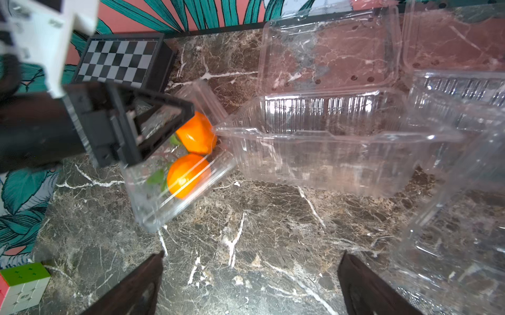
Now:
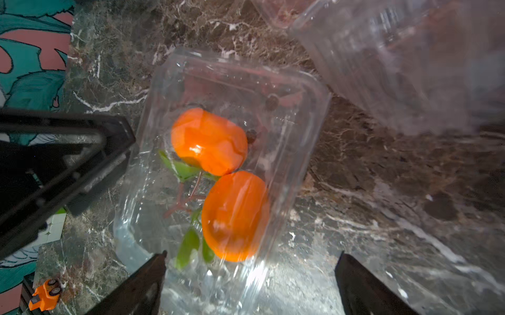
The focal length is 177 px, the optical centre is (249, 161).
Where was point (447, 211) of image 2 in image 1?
[329, 284]
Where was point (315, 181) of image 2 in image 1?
[261, 260]
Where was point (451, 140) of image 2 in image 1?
[329, 241]
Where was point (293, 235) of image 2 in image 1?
[247, 299]
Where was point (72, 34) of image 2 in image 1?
hidden
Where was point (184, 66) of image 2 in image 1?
hidden
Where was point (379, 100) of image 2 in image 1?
[295, 212]
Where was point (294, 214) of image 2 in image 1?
[248, 284]
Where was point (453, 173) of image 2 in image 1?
[331, 261]
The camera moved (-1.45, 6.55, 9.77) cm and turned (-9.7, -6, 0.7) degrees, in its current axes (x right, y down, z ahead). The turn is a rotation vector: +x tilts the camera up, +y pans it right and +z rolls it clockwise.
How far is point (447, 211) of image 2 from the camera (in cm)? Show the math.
Same point in image 1: (329, 284)
Lens distortion: small, but non-square pixels can throw off triangulation
Depth: about 11.7 cm
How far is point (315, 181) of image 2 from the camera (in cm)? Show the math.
Same point in image 1: (261, 260)
Lens distortion: small, but non-square pixels can throw off triangulation
Depth: about 15.2 cm
